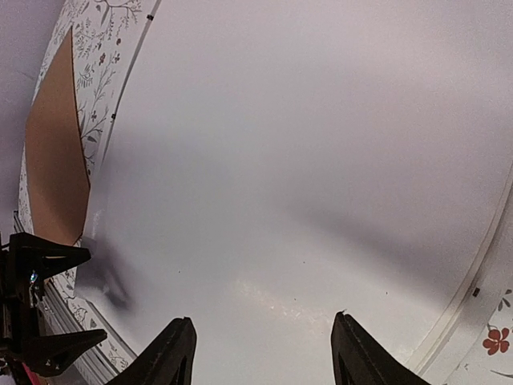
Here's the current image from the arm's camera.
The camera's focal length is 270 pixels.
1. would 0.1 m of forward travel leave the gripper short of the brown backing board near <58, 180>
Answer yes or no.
yes
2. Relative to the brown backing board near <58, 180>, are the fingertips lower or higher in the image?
lower
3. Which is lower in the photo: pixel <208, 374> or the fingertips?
pixel <208, 374>
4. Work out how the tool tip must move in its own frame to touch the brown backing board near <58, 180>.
30.6 cm left, 4.4 cm down, 25.6 cm forward
